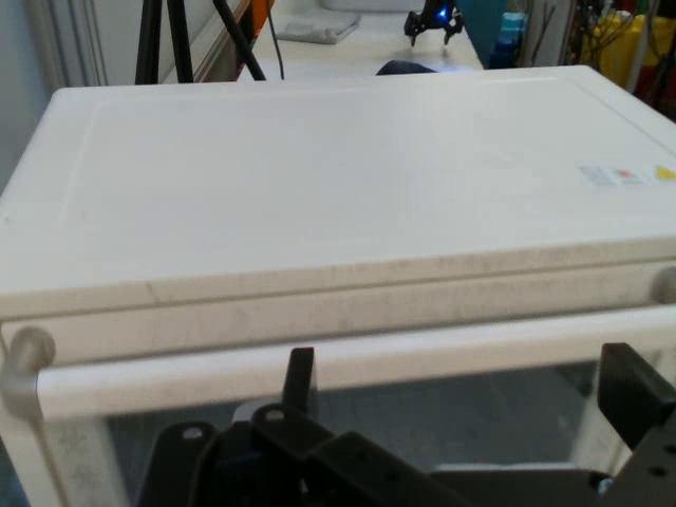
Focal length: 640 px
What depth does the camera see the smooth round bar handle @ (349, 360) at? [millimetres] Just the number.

316

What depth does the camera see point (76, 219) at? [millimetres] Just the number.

379

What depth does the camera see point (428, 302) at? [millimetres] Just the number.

365

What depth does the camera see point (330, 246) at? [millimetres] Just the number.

359

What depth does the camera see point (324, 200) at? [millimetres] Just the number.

404

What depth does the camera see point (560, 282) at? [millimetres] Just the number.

372

